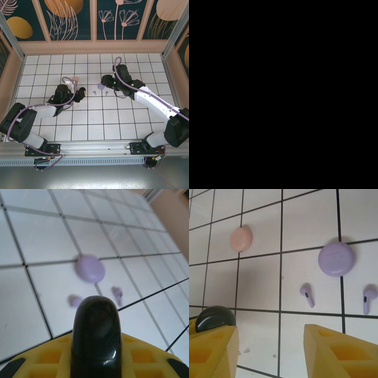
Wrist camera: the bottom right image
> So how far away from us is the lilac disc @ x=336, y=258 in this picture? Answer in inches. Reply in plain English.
From the lens, the lilac disc @ x=336, y=258 is about 10.1 inches away.
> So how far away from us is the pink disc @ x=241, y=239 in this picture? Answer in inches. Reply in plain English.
From the lens, the pink disc @ x=241, y=239 is about 14.6 inches away.
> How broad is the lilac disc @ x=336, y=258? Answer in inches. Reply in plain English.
The real-world width of the lilac disc @ x=336, y=258 is close to 1.9 inches.
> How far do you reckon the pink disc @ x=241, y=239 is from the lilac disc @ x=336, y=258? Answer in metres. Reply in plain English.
A straight line from the pink disc @ x=241, y=239 to the lilac disc @ x=336, y=258 would be 0.190 metres long.
